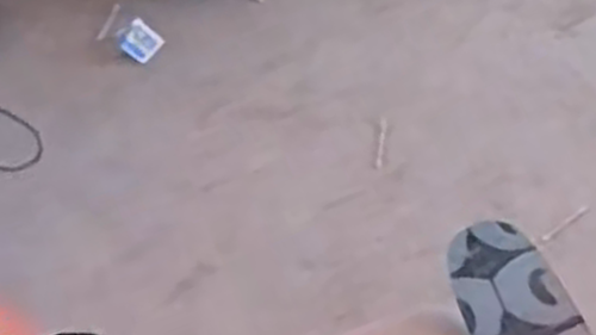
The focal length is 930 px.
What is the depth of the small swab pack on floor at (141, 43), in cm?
132.3
